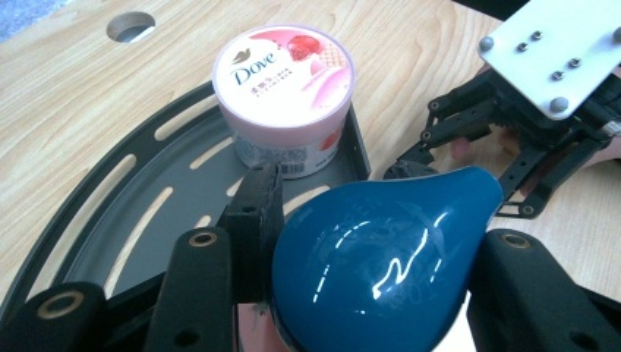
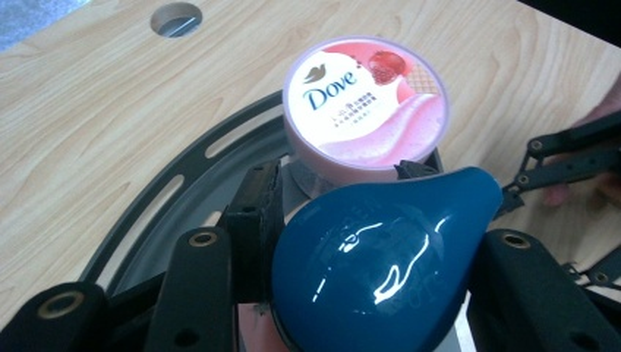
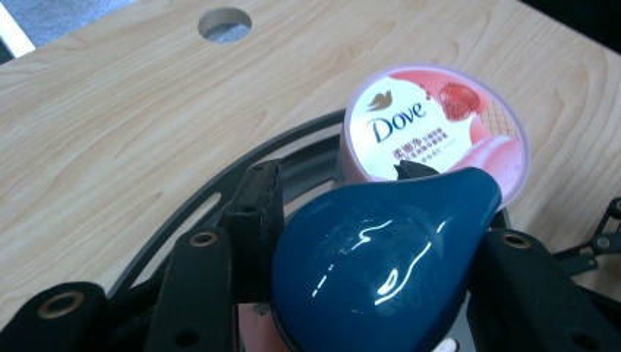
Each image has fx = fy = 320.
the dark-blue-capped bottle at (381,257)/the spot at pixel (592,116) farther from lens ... spot at pixel (592,116)
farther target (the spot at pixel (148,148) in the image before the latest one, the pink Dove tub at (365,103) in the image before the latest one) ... spot at pixel (148,148) in the image before the latest one
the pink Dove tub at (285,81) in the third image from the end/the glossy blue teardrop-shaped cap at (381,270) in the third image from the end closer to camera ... glossy blue teardrop-shaped cap
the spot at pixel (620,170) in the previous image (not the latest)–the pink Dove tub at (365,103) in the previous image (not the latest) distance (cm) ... 14.8
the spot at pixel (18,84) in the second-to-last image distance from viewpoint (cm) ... 26.7
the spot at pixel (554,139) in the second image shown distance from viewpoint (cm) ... 18.7
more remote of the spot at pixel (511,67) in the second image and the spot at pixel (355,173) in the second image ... spot at pixel (511,67) in the second image
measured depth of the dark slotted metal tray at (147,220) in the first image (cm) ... 23.7
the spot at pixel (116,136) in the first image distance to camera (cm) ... 27.1
